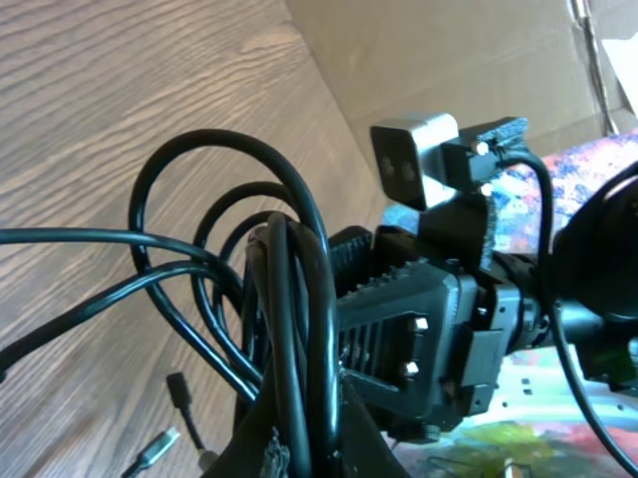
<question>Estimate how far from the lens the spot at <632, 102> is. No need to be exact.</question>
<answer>29 inches</answer>
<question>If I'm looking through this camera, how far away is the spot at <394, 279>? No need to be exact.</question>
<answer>7 inches</answer>
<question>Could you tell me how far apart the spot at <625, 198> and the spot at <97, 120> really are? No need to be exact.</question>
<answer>15 inches</answer>
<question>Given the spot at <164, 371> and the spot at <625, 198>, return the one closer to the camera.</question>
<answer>The spot at <625, 198></answer>
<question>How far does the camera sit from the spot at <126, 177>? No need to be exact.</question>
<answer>15 inches</answer>
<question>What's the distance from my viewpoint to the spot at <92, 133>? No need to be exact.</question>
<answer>14 inches</answer>
